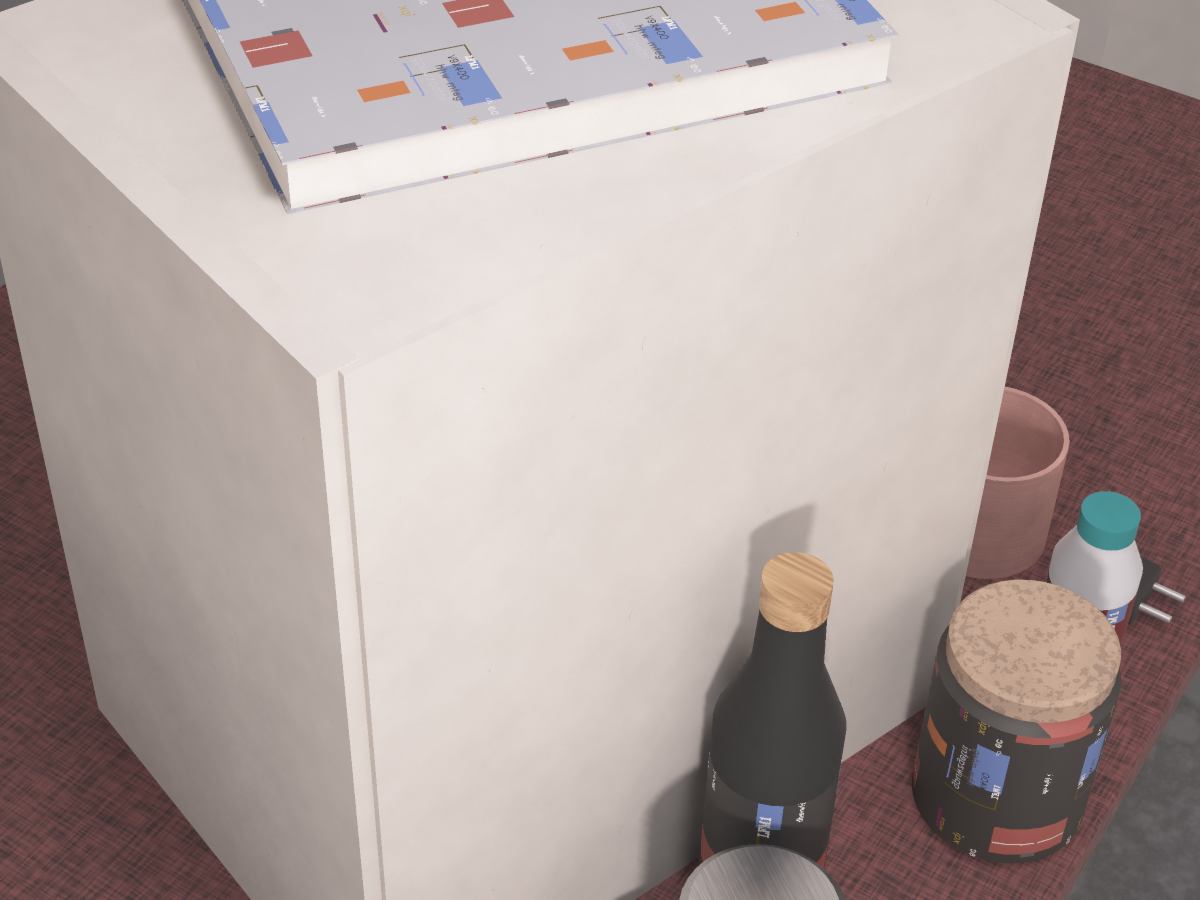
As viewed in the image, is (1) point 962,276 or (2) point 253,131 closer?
(2) point 253,131

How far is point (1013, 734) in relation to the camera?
3.218 ft

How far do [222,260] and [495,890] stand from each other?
349 mm

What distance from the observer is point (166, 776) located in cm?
105.9

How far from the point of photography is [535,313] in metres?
0.73

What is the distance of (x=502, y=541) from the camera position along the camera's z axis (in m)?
0.79

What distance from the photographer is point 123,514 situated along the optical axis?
92.2 centimetres

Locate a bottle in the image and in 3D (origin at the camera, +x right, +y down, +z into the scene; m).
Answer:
(779,724), at (0.078, 0.119, 0.908)

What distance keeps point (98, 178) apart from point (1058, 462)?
596 mm

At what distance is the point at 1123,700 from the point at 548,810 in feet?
1.21

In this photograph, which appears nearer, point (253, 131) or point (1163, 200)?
point (253, 131)

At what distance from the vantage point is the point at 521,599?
0.82 meters

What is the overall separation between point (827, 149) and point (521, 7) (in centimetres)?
13.1

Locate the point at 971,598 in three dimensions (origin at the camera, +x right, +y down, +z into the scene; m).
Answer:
(0.180, 0.072, 1.016)

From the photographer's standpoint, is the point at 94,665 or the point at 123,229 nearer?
the point at 123,229

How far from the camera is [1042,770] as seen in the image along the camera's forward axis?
1.00m

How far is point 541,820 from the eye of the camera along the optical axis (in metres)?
0.93

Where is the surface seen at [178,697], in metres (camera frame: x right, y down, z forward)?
(-0.197, 0.115, 0.977)
